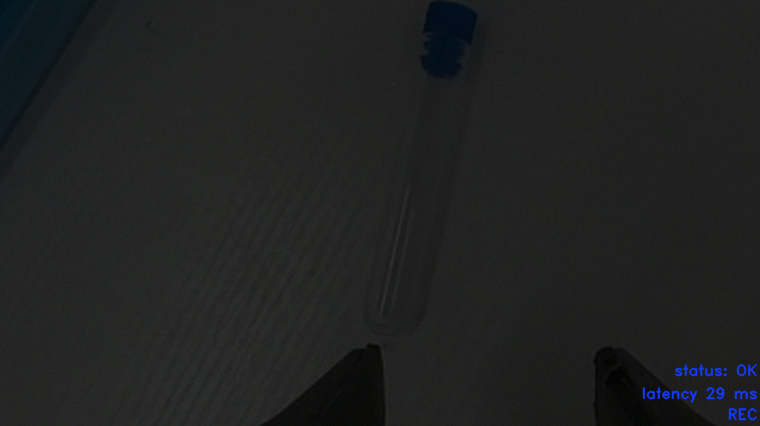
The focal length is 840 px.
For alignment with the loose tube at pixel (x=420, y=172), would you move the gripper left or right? Left.
